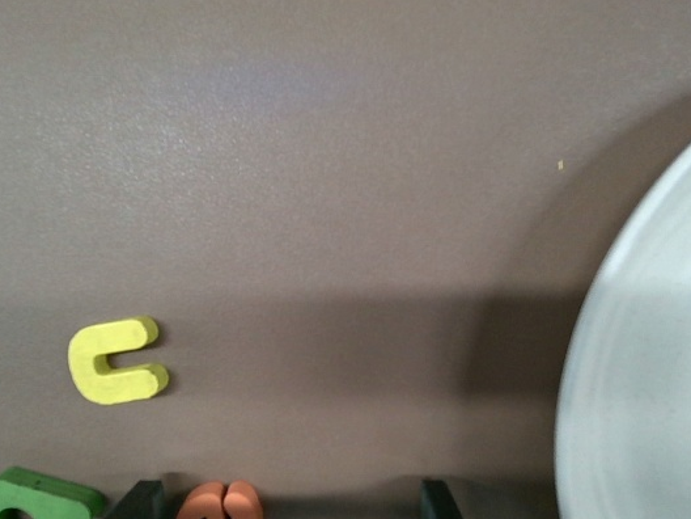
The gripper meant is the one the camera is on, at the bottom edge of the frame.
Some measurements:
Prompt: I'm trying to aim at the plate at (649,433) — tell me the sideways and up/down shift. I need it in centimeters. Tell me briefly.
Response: You'd go 10.0 cm to the right and 2.9 cm up.

